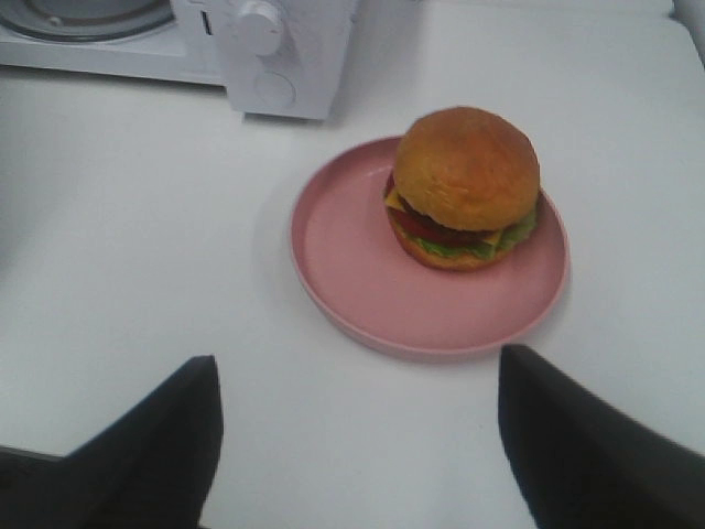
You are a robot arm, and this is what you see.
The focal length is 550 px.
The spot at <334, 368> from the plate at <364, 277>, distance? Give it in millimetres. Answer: About 77 millimeters
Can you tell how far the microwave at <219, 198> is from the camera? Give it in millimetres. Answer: No microwave visible
